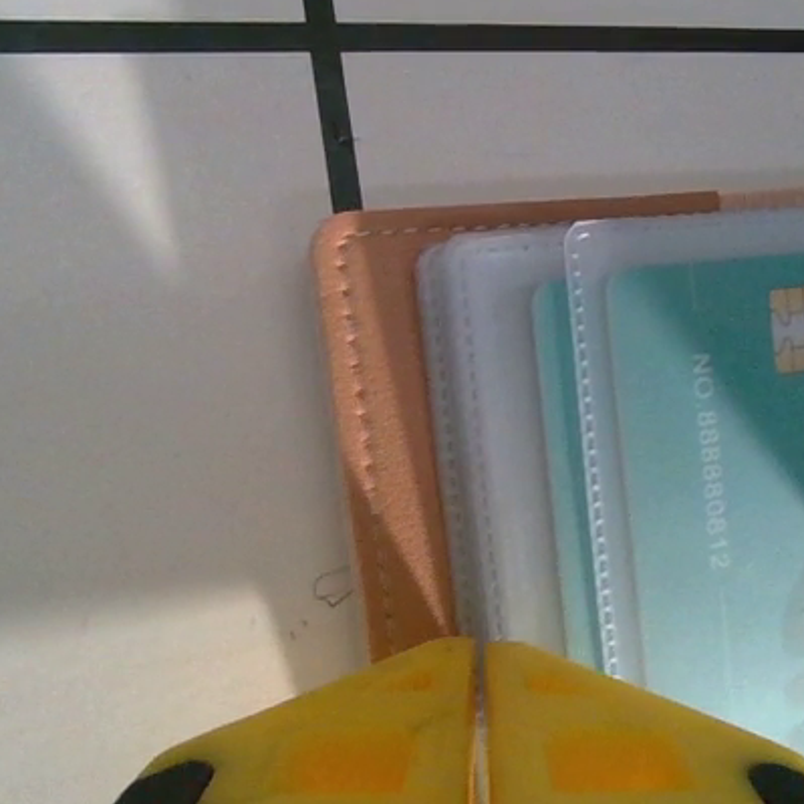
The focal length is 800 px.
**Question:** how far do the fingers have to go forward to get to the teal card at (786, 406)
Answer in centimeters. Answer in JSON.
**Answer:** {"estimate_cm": 2.1}

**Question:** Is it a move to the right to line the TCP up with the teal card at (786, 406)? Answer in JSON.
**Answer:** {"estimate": true}

